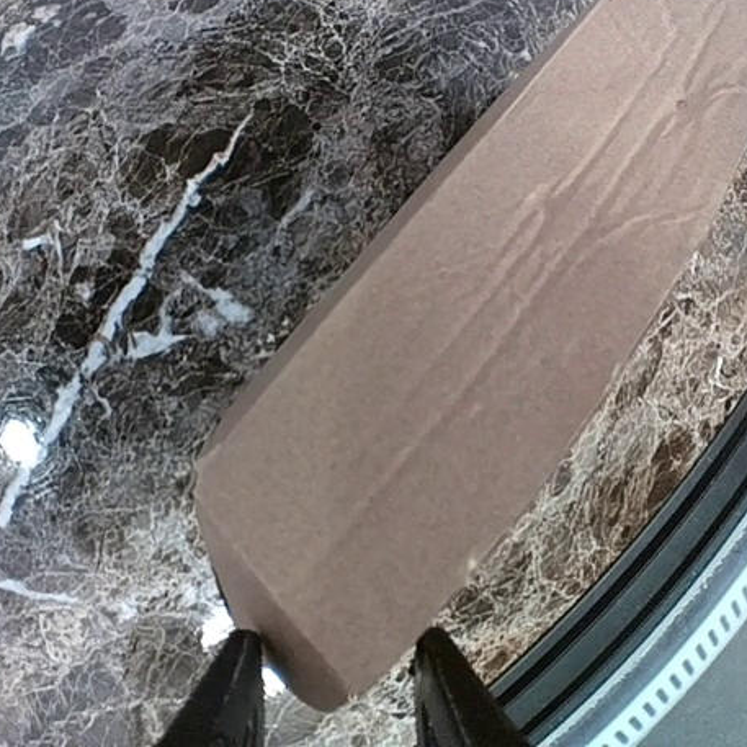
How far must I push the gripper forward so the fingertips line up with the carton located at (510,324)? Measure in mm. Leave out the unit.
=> 19
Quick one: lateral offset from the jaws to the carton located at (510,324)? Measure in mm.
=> right by 26
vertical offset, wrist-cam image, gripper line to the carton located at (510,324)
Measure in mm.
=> up by 56
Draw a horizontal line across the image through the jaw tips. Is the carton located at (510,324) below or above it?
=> above
